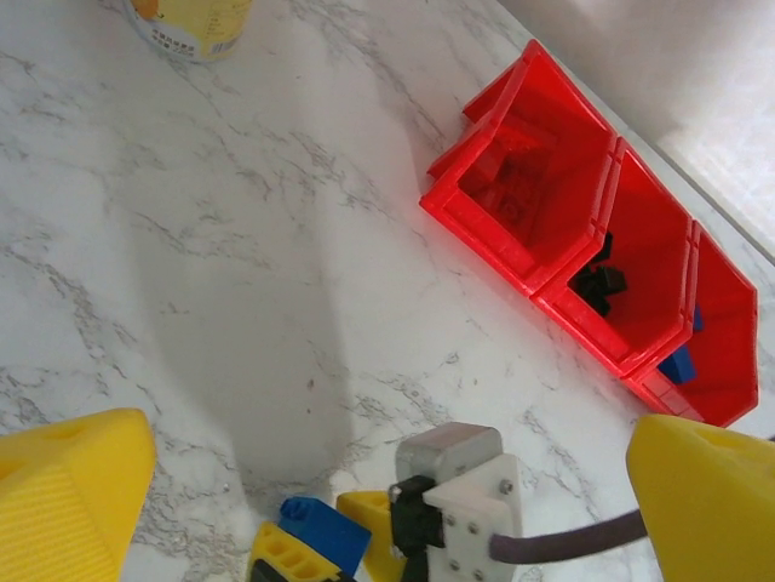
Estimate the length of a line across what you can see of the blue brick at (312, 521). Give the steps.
Actual span: about 5.0 cm
Edge pixels: (283, 502), (363, 555)
Apparent span = sqrt((363 - 283)^2 + (555 - 502)^2) = 96 px
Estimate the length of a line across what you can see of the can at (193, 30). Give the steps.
Actual span: about 6.3 cm
Edge pixels: (138, 30), (241, 30)
Apparent span = 241 - 138 = 103 px
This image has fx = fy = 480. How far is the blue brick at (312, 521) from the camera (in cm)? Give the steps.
Depth = focal length * actual span / apparent span = 480 * 5.0 / 96 = 25.0 cm
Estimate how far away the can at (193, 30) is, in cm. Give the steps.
Depth = focal length * actual span / apparent span = 480 * 6.3 / 103 = 29.4 cm
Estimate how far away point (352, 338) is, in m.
0.319
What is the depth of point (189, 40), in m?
0.296
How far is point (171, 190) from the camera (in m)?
0.283
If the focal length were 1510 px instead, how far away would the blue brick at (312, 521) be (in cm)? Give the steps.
Depth = focal length * actual span / apparent span = 1510 * 5.0 / 96 = 78.6 cm
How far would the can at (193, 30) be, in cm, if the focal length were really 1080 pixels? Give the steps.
Depth = focal length * actual span / apparent span = 1080 * 6.3 / 103 = 66.1 cm
